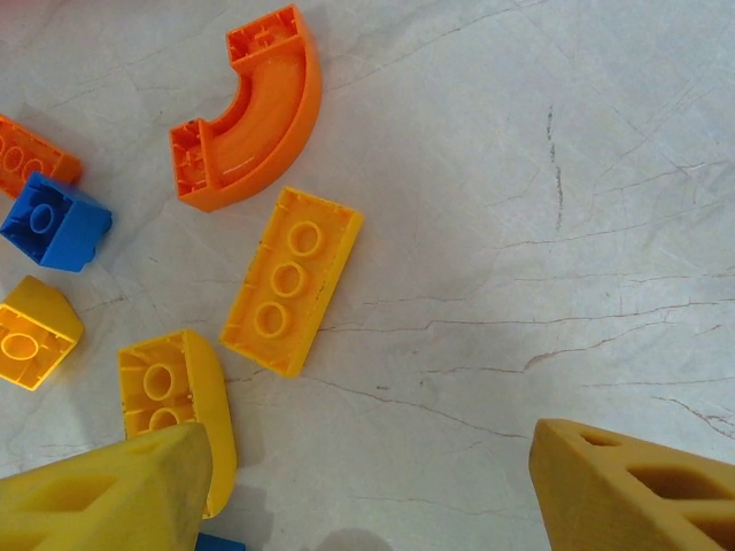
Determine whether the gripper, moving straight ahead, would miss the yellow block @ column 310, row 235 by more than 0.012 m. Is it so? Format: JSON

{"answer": true}

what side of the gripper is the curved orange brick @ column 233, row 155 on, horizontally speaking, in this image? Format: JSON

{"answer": "left"}

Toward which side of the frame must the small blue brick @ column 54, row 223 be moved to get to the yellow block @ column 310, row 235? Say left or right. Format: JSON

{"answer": "right"}

